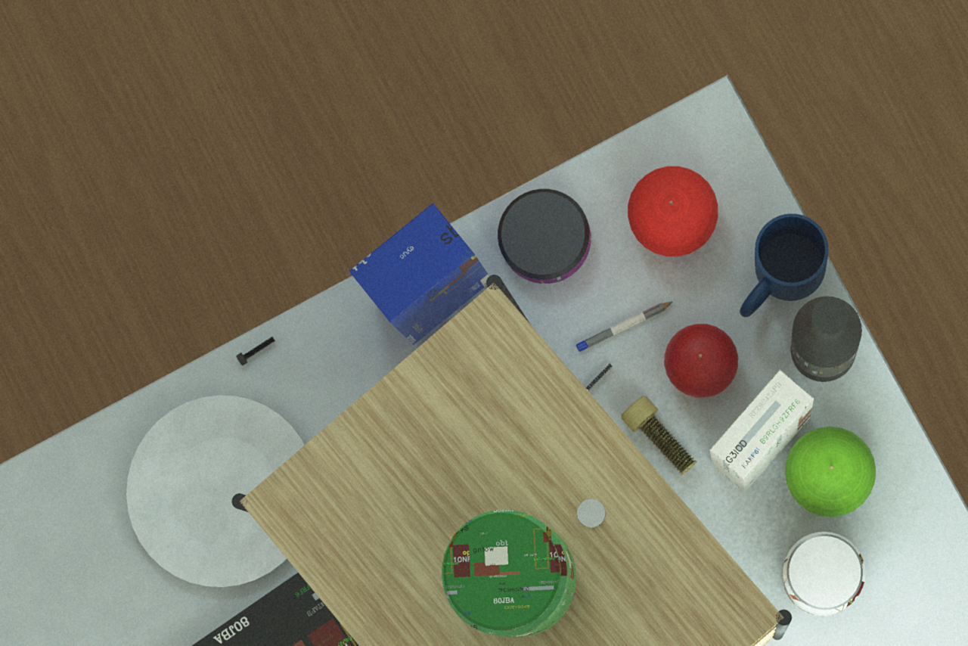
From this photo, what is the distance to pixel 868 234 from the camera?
130.34 inches

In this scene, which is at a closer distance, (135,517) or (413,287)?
(413,287)

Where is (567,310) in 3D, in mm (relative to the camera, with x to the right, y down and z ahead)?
(78, -12, 2505)

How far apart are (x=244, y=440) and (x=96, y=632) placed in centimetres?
22.5

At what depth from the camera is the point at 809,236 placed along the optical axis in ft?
8.098

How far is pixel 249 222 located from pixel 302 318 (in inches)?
34.63

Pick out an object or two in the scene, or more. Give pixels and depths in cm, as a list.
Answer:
- jar [823, 573]: 232.3 cm
- box [421, 274]: 235.7 cm

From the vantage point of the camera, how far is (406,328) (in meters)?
2.427

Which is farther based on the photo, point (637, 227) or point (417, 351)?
point (637, 227)

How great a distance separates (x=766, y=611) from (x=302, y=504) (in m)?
0.318

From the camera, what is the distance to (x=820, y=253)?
248.4 centimetres

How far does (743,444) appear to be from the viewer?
2.295m

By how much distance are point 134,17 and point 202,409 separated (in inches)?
41.57

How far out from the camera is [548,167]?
11.029 ft

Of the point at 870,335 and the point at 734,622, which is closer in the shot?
the point at 734,622

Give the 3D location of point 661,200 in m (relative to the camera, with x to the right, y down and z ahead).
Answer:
(0.160, -0.111, 2.433)

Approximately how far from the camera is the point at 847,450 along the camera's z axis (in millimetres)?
2392

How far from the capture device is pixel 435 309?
8.026ft
